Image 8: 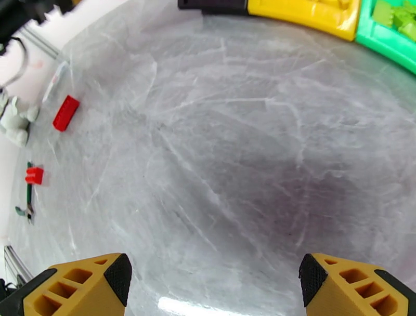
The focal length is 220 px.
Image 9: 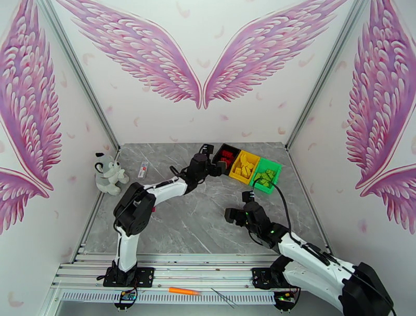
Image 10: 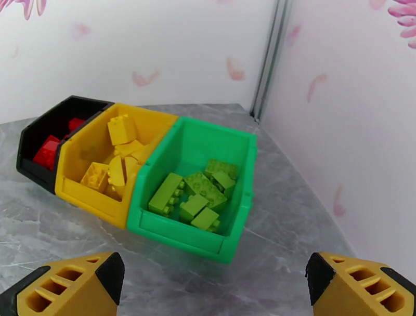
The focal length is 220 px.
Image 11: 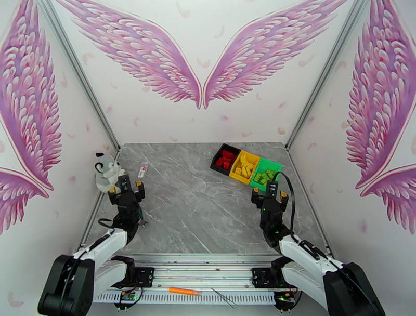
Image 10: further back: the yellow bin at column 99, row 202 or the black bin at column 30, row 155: the black bin
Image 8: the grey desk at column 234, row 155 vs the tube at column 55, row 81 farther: the tube
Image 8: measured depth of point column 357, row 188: 5.5 inches
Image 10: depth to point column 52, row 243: 8.0 inches
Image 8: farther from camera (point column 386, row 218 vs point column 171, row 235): point column 171, row 235
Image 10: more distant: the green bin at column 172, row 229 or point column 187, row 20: point column 187, row 20
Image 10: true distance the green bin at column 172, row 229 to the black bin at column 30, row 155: 11.1 inches
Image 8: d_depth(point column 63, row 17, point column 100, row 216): 8.7 inches
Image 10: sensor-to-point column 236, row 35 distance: 18.5 inches
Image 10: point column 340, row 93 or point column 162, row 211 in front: point column 162, row 211
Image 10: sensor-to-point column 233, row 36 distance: 18.5 inches
